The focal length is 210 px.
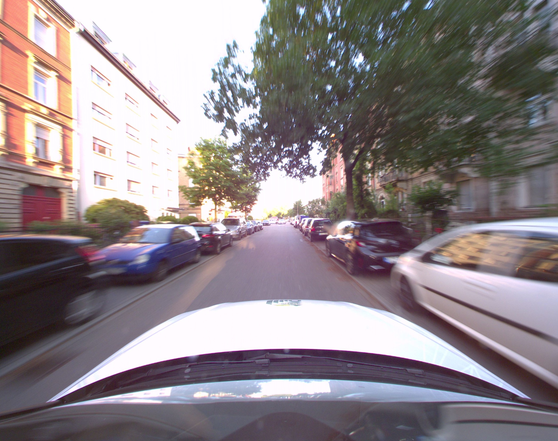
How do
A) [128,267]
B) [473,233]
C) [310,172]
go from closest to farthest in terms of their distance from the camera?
[473,233]
[128,267]
[310,172]

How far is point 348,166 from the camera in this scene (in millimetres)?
10949

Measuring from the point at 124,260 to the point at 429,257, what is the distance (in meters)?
6.11

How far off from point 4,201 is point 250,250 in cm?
1398

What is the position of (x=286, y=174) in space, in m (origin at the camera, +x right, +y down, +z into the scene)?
(0.43, -2.74, 12.81)

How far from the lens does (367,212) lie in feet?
45.0

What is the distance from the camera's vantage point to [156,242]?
596cm

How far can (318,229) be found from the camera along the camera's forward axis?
1342 centimetres

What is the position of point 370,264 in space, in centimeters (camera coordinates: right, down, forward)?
(210, 100, 492)

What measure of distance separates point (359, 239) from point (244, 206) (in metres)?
27.7

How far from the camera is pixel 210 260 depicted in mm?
8610

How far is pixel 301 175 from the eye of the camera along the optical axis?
1400 centimetres

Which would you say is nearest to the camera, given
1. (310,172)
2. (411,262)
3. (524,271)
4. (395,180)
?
(524,271)

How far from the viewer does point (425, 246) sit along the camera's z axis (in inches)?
121

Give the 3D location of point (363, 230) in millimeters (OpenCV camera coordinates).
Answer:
(2120, 248, 5373)

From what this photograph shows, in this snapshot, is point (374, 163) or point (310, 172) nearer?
point (374, 163)

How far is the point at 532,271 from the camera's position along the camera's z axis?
187 centimetres

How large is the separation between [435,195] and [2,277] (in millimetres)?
16412

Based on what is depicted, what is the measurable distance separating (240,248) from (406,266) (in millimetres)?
9049

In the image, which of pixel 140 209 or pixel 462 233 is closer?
pixel 462 233

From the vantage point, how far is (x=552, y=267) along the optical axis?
176 centimetres

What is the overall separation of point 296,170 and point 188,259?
7.93 meters

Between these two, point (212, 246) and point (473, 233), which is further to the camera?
point (212, 246)
